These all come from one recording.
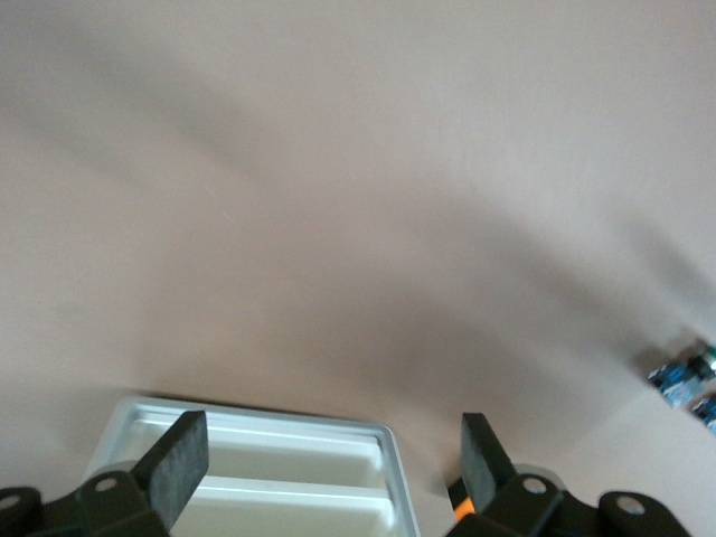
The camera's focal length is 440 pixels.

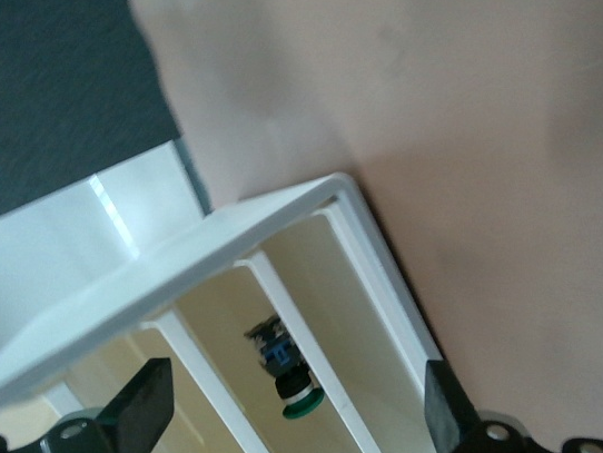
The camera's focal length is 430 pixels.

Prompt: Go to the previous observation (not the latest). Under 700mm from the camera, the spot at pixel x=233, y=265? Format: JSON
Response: {"answer": true}

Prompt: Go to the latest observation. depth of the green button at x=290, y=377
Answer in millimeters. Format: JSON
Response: {"answer_mm": 344}

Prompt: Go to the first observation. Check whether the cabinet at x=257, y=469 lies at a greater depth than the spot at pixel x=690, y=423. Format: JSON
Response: {"answer": false}

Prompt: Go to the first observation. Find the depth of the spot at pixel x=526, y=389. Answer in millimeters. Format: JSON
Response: {"answer_mm": 504}

